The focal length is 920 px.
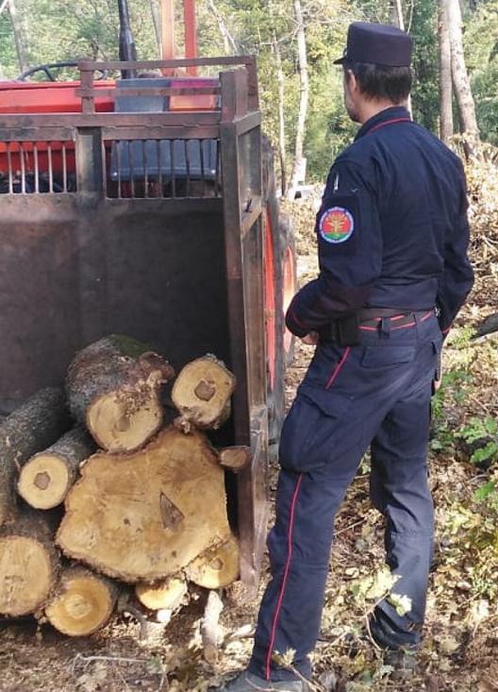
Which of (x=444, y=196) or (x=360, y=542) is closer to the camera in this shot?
(x=444, y=196)

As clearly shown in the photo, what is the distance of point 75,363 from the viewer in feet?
12.1

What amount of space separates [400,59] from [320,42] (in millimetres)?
28842

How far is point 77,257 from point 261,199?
3.07 feet

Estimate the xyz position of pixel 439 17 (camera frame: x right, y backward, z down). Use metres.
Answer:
(3.68, -17.81, -6.36)

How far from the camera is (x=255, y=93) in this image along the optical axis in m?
4.11

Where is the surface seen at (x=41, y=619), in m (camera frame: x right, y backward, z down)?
(-0.76, -3.38, 1.00)

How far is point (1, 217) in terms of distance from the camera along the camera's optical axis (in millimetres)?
3762

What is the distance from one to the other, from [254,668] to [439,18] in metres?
16.9

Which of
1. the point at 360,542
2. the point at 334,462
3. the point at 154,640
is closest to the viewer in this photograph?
the point at 334,462

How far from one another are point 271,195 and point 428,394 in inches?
83.9

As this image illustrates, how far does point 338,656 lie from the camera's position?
326cm

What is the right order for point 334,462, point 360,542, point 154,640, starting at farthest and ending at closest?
point 360,542 → point 154,640 → point 334,462

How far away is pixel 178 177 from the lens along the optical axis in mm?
4012

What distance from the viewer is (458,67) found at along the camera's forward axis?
13953mm

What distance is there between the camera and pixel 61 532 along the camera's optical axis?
10.9 ft

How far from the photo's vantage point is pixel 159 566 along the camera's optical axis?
3426 millimetres

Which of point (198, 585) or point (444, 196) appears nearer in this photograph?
point (444, 196)

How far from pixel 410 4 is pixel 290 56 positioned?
179 inches

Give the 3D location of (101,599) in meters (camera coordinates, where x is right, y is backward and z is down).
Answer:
(-0.54, -3.37, 0.93)

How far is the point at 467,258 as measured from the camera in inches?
129

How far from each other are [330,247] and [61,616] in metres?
1.70
